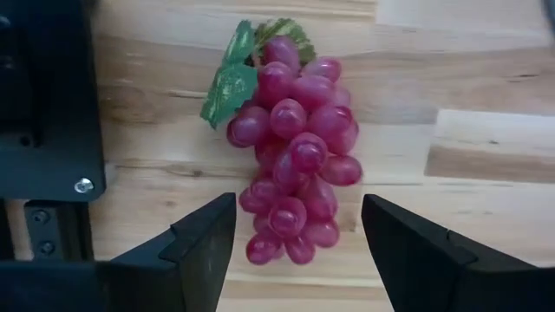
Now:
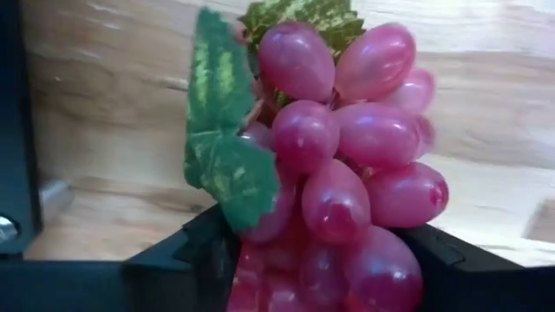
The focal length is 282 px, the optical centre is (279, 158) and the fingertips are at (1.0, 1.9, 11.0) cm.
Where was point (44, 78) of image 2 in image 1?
[101, 98]
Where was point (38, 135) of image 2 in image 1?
[101, 130]
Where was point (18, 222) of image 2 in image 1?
[93, 181]
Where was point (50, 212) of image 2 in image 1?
[107, 180]
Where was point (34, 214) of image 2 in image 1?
[101, 176]
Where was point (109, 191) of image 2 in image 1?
[142, 166]
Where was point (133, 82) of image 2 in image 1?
[152, 95]
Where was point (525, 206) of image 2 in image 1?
[421, 152]
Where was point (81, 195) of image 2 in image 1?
[124, 171]
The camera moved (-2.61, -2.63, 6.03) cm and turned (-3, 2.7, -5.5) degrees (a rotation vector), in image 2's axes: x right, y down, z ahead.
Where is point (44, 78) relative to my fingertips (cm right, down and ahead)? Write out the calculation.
In image 1: (101, 98)
Lens distortion: small
Without the rotation = (101, 98) rotated by (3, -2.7, 5.5) degrees = (87, 62)
Shift in x = 87 - 44 = 43 px
Pixels from centre = 87 - 279 = -192 px
Depth = (focal length · move right - pixels from centre · move ahead) / shift = (282 · (-2.61) - (-192) · 6.03) / 43 = (-736.02 - (-1157.76)) / 43 = 421.74 / 43 = 9.8 cm
Right of the camera = (x - centre x) · depth / focal length = (44 - 279) · 9.8 / 282 = -8.2 cm
Down from the camera = (y - centre y) · depth / focal length = (78 - 158) · 9.8 / 282 = -2.8 cm
From the fingertips = (right, down, depth) - fingertips = (-8.2, -2.8, 9.8) - (1.0, 1.9, 11.0) = (-9.2, -4.7, -1.2) cm
Would the fingertips close on that exact spot? no
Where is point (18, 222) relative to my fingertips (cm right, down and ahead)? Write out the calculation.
In image 1: (93, 181)
Lens distortion: small
Without the rotation = (93, 181) rotated by (3, -2.7, 5.5) degrees = (73, 148)
Shift in y = 148 - 222 = -74 px
Pixels from centre = 148 - 158 = -10 px
Depth = (focal length · move down - pixels from centre · move ahead) / shift = (282 · (-2.63) - (-10) · 6.03) / (-74) = (-741.66 - (-60.3)) / (-74) = -681.36 / (-74) = 9.2 cm
Right of the camera ≈ -8.7 cm
Down from the camera ≈ 2.1 cm
From the fingertips = (right, down, depth) - fingertips = (-8.7, 2.1, 9.2) - (1.0, 1.9, 11.0) = (-9.7, 0.2, -1.8) cm
Would the fingertips close on that exact spot? no
